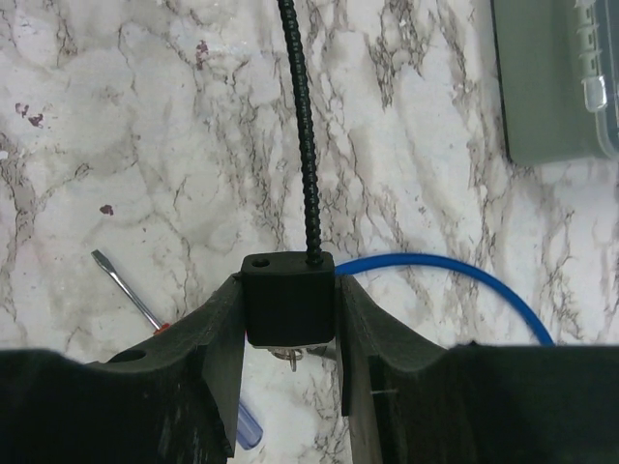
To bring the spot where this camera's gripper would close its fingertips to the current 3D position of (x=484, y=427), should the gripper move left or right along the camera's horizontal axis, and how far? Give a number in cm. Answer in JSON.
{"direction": "right", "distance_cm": 2.0}

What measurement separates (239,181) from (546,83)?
0.291 meters

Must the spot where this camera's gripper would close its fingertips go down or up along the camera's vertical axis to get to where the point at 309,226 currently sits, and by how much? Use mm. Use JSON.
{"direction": "up", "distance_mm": 23}

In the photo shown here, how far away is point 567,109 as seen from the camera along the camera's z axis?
32.1cm

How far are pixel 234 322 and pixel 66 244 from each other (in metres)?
0.228

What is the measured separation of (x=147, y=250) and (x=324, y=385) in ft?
0.619

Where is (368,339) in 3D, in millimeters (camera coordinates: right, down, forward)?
(13, 23, 84)

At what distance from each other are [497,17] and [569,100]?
14.2 centimetres

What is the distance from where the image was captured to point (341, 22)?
0.350 meters

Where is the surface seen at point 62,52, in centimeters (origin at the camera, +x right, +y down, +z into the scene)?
(-18.6, -13.5, 27.8)

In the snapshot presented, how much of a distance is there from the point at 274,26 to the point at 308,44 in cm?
3.3

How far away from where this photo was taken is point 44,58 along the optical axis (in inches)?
10.80

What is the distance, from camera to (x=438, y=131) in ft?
1.248

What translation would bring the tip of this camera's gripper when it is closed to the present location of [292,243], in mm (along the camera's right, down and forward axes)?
(-11, -12, 181)

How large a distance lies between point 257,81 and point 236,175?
3.30 inches

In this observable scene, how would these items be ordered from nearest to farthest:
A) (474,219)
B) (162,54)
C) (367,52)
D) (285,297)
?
(285,297)
(162,54)
(367,52)
(474,219)

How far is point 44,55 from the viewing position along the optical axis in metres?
0.274

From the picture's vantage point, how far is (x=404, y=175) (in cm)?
36.7

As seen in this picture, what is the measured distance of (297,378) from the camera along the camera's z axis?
0.328 meters

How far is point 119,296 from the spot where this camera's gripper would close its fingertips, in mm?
198

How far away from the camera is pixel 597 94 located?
0.961 ft

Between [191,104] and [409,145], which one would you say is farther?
[409,145]

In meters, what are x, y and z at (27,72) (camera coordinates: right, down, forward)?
(-0.206, -0.118, 0.271)

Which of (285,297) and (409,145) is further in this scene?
(409,145)

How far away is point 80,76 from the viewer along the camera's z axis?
0.281 m

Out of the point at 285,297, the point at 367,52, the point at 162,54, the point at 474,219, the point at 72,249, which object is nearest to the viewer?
the point at 285,297

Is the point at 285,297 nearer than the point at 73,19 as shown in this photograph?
Yes
